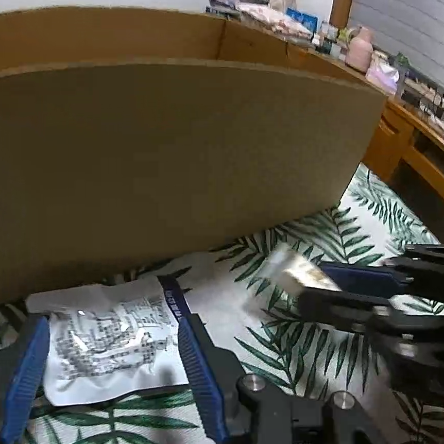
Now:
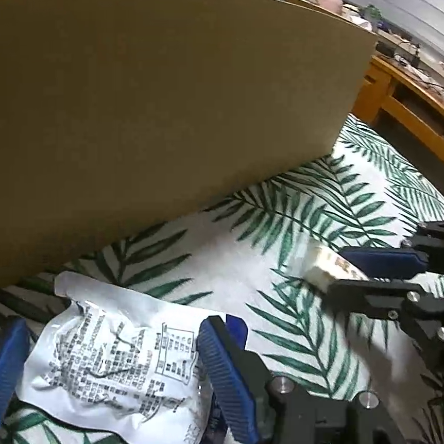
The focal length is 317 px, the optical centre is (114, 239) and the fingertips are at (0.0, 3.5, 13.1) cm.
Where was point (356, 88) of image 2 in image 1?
[363, 149]
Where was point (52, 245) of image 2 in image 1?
[73, 268]
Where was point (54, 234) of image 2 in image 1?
[76, 258]
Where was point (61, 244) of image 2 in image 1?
[79, 268]
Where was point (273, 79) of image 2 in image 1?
[284, 141]
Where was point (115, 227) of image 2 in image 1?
[128, 260]
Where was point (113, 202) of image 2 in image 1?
[130, 238]
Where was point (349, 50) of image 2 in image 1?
[360, 114]
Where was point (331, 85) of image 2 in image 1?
[340, 146]
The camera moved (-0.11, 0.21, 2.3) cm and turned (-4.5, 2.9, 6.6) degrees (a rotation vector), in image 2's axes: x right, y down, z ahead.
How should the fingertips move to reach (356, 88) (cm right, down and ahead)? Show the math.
Same point in image 1: (363, 149)
Lens distortion: too large to triangulate
Estimated depth ≈ 16.3 cm
Right of the camera ≈ 18.0 cm
Down from the camera ≈ -11.2 cm
From the fingertips = (right, down, depth) − fingertips = (18.0, -11.2, 16.3) − (0.0, 3.5, 13.1) = (18.0, -14.7, 3.2) cm
Between the fingers? no
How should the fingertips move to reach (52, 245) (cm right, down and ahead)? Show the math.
Same point in image 1: (73, 268)
Lens distortion: small
Without the rotation = (73, 268) rotated by (4.5, -2.9, -6.6) degrees = (59, 249)
Shift in x = 59 − 52 = 7 px, too small to triangulate
Estimated depth ≈ 13.5 cm
Right of the camera = (x − centre x) × depth / focal length = (52 − 114) × 13.5 / 317 = -2.6 cm
Down from the camera = (y − centre y) × depth / focal length = (245 − 239) × 13.5 / 317 = 0.3 cm
From the fingertips = (right, down, depth) − fingertips = (-2.6, 0.3, 13.5) − (0.0, 3.5, 13.1) = (-2.6, -3.2, 0.4) cm
Between the fingers? no
